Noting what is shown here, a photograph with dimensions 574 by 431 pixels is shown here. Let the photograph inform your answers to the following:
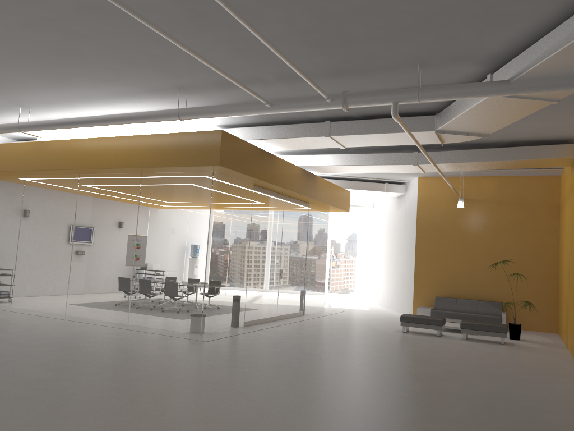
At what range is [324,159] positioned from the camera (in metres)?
12.8

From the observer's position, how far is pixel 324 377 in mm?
6923

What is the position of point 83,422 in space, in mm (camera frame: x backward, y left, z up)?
(-4570, 1873, -1904)

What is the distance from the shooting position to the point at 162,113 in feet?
29.4

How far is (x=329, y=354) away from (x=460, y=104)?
4745mm

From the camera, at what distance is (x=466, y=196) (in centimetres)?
1536

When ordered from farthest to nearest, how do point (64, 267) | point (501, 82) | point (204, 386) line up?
point (64, 267) → point (501, 82) → point (204, 386)

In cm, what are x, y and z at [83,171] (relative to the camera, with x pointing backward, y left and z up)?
(-1125, 461, 100)

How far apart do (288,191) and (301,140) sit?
2119 mm

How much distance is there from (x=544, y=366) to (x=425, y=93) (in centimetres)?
547

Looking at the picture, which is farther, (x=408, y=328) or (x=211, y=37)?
(x=408, y=328)

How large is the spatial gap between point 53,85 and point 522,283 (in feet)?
43.0

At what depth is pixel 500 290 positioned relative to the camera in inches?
578

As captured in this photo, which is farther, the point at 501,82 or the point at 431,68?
the point at 431,68

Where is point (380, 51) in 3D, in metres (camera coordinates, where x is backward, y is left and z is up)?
(-6.78, -1.28, 2.23)

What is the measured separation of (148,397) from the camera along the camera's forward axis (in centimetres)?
548

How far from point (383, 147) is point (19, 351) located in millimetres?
8875

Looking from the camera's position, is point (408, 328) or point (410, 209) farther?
point (410, 209)

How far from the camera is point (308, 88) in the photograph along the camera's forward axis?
8.41 metres

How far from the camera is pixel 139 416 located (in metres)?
4.85

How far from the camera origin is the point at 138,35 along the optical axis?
6758mm

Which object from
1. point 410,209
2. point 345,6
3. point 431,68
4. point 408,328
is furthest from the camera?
point 410,209

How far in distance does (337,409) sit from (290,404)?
53 centimetres
